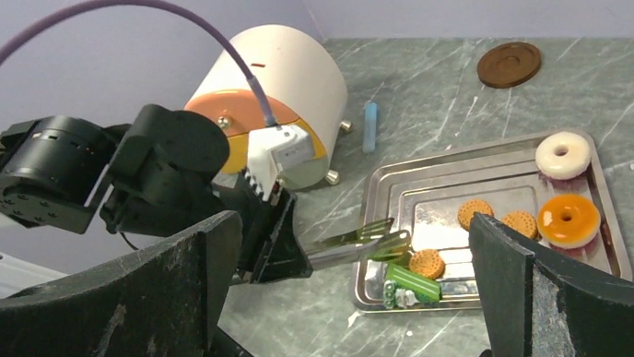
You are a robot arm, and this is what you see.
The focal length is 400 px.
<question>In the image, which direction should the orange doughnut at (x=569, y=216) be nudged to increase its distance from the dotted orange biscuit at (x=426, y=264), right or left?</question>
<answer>right</answer>
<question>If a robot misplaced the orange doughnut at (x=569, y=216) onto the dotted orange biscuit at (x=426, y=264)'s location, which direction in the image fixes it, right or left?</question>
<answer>right</answer>
